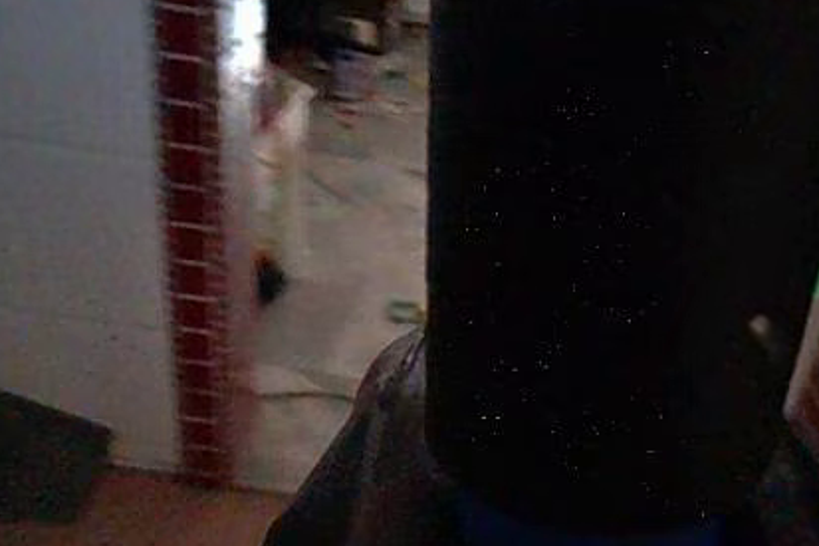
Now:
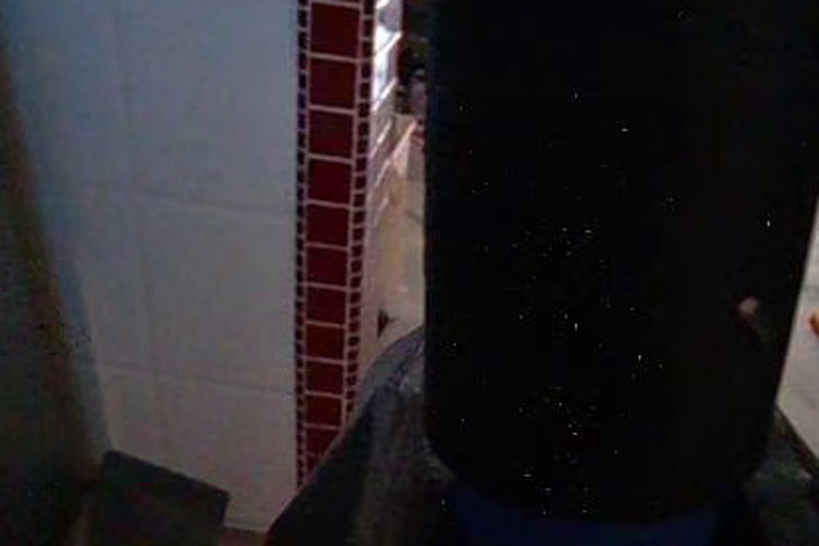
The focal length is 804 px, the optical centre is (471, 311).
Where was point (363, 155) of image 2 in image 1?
[213, 100]
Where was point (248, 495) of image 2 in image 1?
[126, 429]
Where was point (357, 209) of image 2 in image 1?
[212, 151]
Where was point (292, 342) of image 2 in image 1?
[162, 280]
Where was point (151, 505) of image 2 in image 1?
[35, 441]
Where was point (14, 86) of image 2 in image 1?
out of view
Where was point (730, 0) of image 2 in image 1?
on the gripper
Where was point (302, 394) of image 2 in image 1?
[175, 330]
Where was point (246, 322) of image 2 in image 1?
[117, 262]
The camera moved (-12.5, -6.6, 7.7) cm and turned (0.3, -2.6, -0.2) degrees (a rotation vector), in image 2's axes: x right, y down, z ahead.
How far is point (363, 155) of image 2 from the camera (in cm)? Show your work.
Match in image 1: (213, 100)
Lens distortion: small
With the camera's turn undone = (213, 100) rotated by (-0.3, 2.6, 0.2) degrees = (254, 106)
Disparity in x = 254 - 363 = -109 px
Pixels from centre = 254 - 471 = -217 px
Depth = (focal length · move right - pixels from centre · move ahead) / disparity = (804 · (-12.5) - (-217) · 7.7) / (-109) = (-10050 - (-1670.9)) / (-109) = -8379.1 / (-109) = 76.9 cm
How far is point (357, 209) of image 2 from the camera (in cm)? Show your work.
Match in image 1: (212, 151)
Lens distortion: small
With the camera's turn undone = (212, 151) rotated by (-0.3, 2.6, 0.2) degrees = (252, 157)
Disparity in x = 252 - 357 = -105 px
Pixels from centre = 252 - 471 = -219 px
Depth = (focal length · move right - pixels from centre · move ahead) / disparity = (804 · (-12.5) - (-219) · 7.7) / (-105) = (-10050 - (-1686.3)) / (-105) = -8363.7 / (-105) = 79.7 cm
